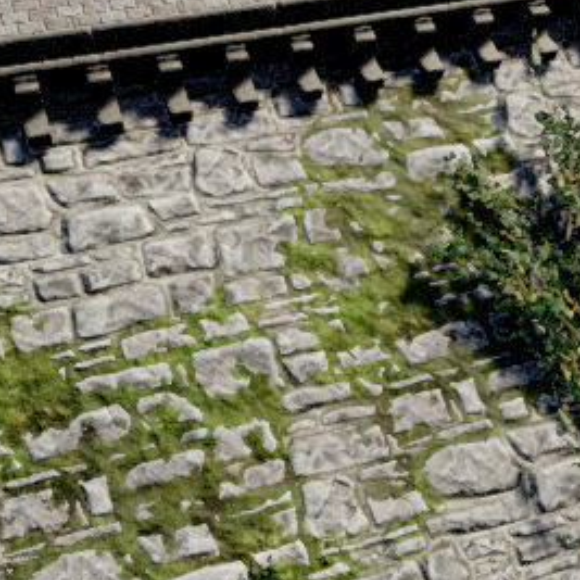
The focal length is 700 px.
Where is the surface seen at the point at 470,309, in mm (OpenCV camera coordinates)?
(2511, 340, 9970)

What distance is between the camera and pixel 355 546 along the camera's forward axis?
26.9ft

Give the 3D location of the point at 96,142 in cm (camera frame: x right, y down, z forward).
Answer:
(-273, -199, 1019)

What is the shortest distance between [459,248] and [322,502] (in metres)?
3.98

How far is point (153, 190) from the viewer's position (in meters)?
10.00

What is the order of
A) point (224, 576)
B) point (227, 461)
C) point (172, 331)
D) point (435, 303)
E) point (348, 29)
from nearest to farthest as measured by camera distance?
point (224, 576)
point (227, 461)
point (172, 331)
point (435, 303)
point (348, 29)

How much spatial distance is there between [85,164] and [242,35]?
9.75 ft

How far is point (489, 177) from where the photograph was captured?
1105cm

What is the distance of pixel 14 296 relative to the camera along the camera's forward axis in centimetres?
895

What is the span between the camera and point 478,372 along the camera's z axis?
31.3 ft

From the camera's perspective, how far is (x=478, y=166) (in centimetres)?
1110

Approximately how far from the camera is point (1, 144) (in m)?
9.93

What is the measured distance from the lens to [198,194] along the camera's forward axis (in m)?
10.1

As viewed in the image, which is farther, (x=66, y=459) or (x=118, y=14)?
(x=118, y=14)

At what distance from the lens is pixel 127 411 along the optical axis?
850 cm

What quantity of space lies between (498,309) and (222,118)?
482 cm

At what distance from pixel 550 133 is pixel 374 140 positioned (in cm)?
285

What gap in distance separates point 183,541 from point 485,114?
796 centimetres

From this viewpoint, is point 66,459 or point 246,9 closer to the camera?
point 66,459

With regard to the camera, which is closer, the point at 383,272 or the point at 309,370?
the point at 309,370

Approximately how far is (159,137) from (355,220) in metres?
3.02

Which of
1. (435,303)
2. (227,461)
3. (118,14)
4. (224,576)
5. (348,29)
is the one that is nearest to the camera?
(224,576)

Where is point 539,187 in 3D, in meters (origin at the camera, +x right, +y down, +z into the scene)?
(3.74, -1.43, 11.11)
